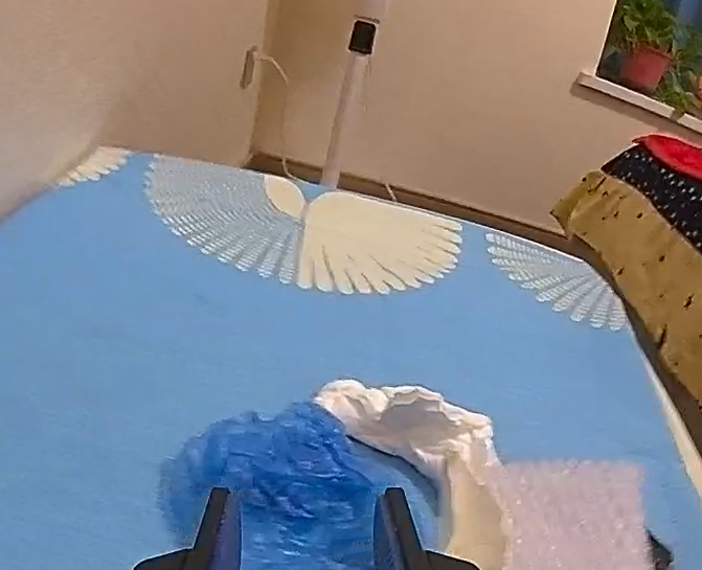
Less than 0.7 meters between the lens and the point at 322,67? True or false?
False.
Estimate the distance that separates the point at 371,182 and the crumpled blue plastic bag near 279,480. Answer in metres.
1.41
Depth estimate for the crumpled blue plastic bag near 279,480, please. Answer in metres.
0.23
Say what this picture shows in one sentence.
A gripper is held over a blue surface with pale fan-shaped patterns, where a crumpled blue item, a crumpled white item and a piece of bubbly, translucent material are lying.
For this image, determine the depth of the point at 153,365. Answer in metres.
0.31
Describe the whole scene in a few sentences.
Two dark gripper fingers reach in from the bottom edge over a blue patterned cloth surface holding several crumpled, soft-looking items. Behind it are plain beige walls, a pale upright pole and a white cable. On the right there are patterned fabrics and a potted plant on a windowsill.
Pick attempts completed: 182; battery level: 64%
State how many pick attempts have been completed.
182 pick attempts
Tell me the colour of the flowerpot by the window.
The flowerpot is a reddish colour.
